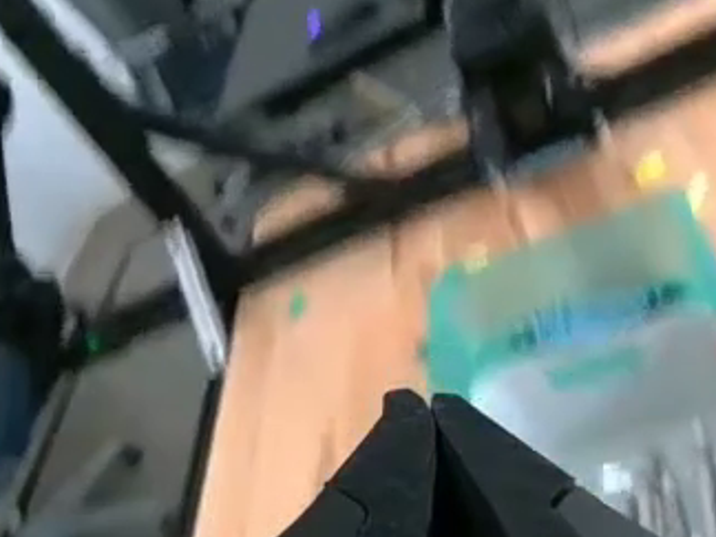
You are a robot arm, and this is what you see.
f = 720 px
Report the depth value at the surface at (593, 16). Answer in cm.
279.6
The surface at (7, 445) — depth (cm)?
154.3
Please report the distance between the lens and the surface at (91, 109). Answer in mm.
668
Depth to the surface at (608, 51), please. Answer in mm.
784
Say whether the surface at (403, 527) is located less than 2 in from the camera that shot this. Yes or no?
No.
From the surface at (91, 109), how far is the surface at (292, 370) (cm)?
30.3
